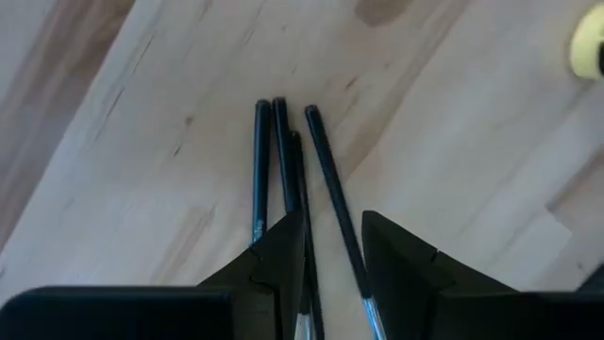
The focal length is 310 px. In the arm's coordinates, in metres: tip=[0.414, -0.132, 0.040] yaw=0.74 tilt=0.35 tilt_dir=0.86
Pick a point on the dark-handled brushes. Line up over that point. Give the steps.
Dark-handled brushes: pixel (284, 161)
Spot straight below the gripper: (308, 201)
Gap right in the picture ≈ -0.012 m
Gap up in the picture ≈ 0.019 m
Picture right, in the arm's axes = (cos(yaw), sin(yaw)) = (cos(0.74), sin(0.74)) = (0.738, 0.674)
Picture up, in the arm's axes = (-sin(yaw), cos(yaw)) = (-0.674, 0.738)
Move = gap right × picture right + gap up × picture up = -0.012 × (0.738, 0.674) + 0.019 × (-0.674, 0.738) = (-0.022, 0.006) m
New position = tip + move = (0.414, -0.132) + (-0.022, 0.006) = (0.392, -0.126) m
Length of the move = √((-0.022)² + 0.006²) = 0.023 m
Lined up before the move (within 0.02 m)? 0.023 ≥ 0.02, so no
